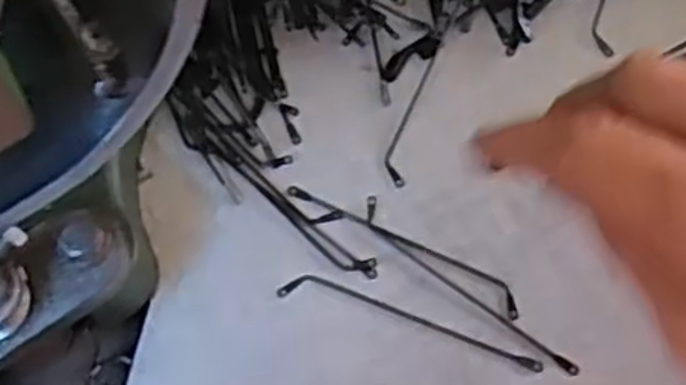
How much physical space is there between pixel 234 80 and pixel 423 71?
6.8 cm

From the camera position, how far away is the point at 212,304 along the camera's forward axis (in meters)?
0.306

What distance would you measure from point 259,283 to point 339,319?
2.9 cm

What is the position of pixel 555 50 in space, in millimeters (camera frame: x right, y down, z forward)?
(77, -52, 337)

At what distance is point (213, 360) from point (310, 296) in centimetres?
3.7

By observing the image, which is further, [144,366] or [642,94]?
[144,366]

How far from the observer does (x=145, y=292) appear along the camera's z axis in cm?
31.0

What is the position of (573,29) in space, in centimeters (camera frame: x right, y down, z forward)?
(8.5, -6.0, 34.0)

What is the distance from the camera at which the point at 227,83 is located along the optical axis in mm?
332

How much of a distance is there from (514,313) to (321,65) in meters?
0.114

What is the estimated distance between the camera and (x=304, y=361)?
29.8 cm

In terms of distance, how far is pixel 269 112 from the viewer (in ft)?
1.089

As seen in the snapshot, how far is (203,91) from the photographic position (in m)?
0.334

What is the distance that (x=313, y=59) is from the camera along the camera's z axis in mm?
343

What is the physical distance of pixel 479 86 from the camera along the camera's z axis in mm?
332

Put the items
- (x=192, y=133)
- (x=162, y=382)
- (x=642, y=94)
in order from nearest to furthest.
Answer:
(x=642, y=94)
(x=162, y=382)
(x=192, y=133)

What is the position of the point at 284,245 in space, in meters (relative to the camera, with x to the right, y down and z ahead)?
(-0.019, 0.018, 0.313)

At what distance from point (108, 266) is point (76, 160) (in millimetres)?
65

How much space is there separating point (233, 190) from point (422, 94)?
75 millimetres

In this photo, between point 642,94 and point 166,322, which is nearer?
point 642,94

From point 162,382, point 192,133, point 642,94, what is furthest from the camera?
point 192,133

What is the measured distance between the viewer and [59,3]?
21.9 cm

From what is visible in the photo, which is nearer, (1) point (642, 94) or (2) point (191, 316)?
(1) point (642, 94)
